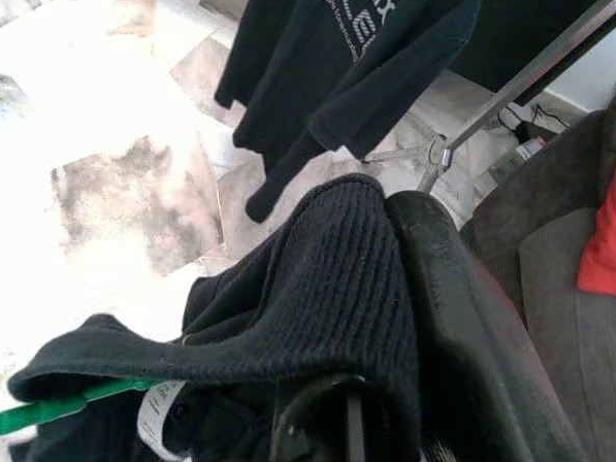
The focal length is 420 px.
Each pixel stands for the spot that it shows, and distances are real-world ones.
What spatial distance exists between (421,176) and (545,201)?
0.396 m

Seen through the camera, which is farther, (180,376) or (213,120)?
(213,120)

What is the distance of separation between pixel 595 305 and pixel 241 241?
659 mm

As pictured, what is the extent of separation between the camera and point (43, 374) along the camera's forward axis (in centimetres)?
12.7

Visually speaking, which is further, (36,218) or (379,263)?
(36,218)

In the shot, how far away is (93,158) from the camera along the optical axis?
0.856m

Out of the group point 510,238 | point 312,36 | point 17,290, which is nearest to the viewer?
point 312,36

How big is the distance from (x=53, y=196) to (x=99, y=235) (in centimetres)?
11.5

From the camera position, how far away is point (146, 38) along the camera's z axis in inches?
41.22

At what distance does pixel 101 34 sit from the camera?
3.282ft

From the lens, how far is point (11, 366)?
660 millimetres

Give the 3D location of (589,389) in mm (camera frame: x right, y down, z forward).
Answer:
(443, 249, 649)

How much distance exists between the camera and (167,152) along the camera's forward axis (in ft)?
3.036

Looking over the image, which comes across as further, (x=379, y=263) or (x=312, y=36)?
(x=312, y=36)

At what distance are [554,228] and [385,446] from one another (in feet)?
2.856

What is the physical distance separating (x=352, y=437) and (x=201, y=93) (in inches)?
42.39

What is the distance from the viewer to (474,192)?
1.279 m

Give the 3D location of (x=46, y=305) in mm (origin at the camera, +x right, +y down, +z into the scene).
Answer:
(-441, 126, 711)

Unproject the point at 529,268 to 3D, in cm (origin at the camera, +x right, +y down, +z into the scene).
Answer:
(44.6, 7.5, 82.9)

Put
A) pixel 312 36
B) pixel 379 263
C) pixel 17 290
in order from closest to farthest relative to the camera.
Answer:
pixel 379 263 < pixel 312 36 < pixel 17 290

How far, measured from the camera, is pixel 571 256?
746 mm

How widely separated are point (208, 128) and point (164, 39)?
0.288 meters

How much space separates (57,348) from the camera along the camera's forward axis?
0.122 meters
